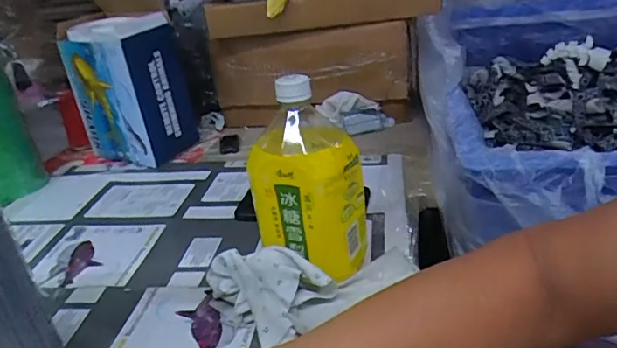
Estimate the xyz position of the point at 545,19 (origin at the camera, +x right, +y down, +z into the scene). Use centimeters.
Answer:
(53.8, -35.0, 113.1)

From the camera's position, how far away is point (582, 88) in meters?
1.020

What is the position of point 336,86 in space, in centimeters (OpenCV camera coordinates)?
(4.7, -15.1, 85.8)

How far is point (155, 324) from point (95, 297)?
9.1 centimetres

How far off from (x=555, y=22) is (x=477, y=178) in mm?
831

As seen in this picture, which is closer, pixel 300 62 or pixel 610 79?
pixel 300 62

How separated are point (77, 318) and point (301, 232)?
24.4 centimetres

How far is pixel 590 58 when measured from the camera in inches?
40.74

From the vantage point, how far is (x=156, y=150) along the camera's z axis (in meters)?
0.796

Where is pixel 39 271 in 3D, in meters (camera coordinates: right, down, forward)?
(-0.315, 0.114, 0.585)

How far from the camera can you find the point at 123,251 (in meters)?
0.590

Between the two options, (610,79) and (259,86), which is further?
(610,79)

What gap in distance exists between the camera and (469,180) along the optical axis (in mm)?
493

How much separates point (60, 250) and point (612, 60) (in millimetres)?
1089

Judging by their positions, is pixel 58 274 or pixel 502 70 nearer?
pixel 58 274

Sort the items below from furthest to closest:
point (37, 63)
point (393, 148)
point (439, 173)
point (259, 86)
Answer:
point (37, 63) > point (259, 86) > point (393, 148) > point (439, 173)

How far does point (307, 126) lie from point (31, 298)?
0.900 feet

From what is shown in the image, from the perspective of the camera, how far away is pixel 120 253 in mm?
587

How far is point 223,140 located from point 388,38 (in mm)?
330

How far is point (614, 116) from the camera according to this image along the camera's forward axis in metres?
0.990

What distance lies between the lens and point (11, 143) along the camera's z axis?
29.18 inches

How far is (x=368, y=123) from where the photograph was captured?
0.854 meters

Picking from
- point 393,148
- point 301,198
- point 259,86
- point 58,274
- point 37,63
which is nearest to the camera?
point 301,198
